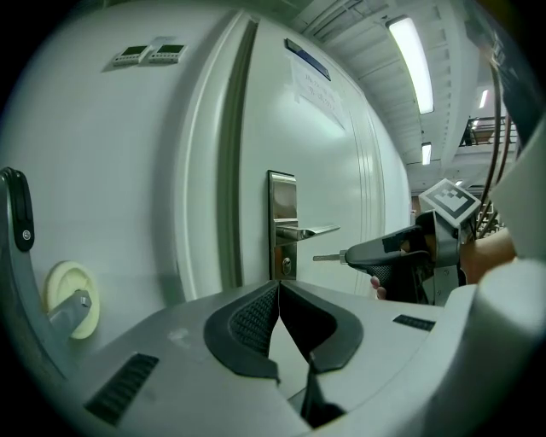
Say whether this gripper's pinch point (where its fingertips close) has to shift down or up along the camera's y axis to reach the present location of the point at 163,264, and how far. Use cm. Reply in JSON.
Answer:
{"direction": "down", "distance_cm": 2.2}

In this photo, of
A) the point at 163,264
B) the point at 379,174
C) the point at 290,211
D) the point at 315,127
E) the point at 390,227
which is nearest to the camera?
the point at 163,264

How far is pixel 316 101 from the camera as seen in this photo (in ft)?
1.16

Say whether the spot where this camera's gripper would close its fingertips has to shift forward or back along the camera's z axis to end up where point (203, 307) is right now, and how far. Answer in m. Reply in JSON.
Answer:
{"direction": "back", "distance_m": 0.049}

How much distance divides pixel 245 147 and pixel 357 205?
1.651 ft

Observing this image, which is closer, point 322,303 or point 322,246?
point 322,303

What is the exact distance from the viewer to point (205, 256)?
0.656 ft

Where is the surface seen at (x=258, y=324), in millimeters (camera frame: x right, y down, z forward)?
(-12, 74, 74)

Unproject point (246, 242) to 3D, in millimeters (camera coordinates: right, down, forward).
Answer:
(-53, 45, 229)

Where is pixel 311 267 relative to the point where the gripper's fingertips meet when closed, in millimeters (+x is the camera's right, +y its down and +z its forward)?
(90, 82, 223)

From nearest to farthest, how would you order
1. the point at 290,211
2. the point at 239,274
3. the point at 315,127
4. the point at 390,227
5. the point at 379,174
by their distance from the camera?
the point at 239,274, the point at 290,211, the point at 315,127, the point at 379,174, the point at 390,227

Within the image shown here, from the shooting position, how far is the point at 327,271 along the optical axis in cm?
37.8

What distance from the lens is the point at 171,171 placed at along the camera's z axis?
0.544 feet

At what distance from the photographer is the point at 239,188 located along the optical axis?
0.22 metres

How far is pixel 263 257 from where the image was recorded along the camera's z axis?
24.7 cm

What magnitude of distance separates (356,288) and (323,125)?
2.431 ft

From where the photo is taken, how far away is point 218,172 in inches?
8.29

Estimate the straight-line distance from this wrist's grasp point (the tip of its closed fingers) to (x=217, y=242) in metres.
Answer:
0.15

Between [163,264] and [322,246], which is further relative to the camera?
[322,246]

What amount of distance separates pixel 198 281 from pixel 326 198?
371 millimetres

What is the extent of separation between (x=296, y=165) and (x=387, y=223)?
0.95 metres

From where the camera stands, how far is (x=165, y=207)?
166 millimetres

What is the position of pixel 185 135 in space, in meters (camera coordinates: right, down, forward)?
(-0.154, -0.141, 0.171)

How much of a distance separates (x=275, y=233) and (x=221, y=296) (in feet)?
0.60

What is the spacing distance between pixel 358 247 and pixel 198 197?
0.26 meters

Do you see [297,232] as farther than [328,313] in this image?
Yes

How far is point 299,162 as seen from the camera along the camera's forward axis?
299mm
